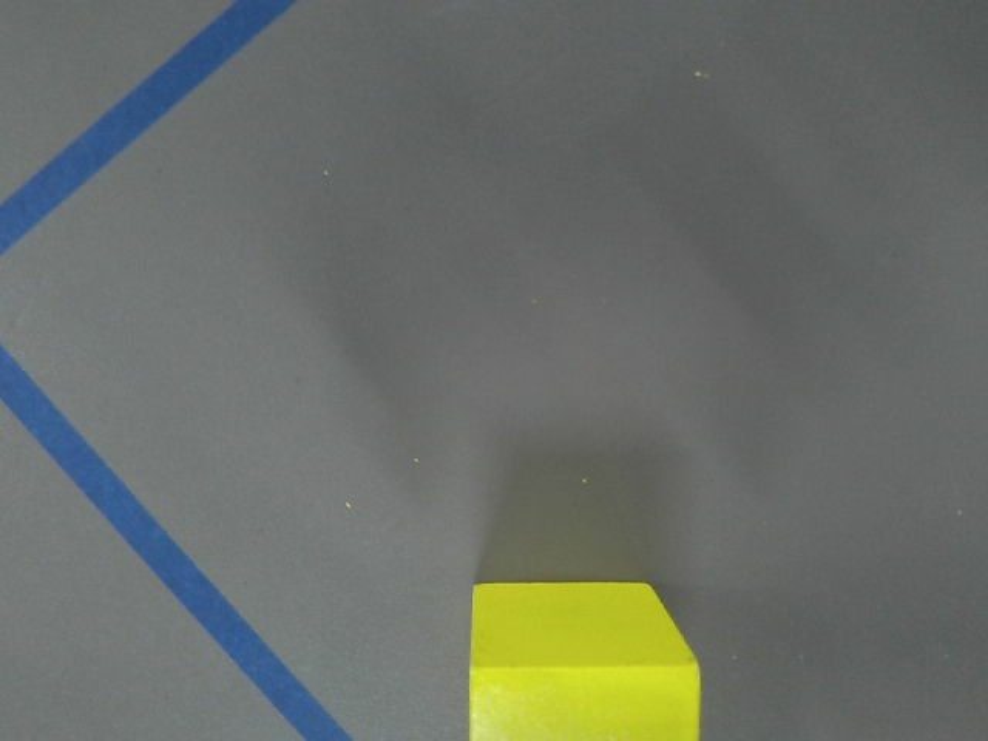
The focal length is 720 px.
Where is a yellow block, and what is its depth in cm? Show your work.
Position in the image: (575, 663)
Edge pixels: (471, 661), (695, 661)
Size in pixels = 695 − 471 = 224 px
Real size ≈ 4.7 cm
Depth = focal length × real size ÷ size in pixels = 720 × 4.7 ÷ 224 = 15.1 cm
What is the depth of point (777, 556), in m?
0.20
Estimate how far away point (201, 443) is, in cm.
19.4
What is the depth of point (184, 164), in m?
0.19
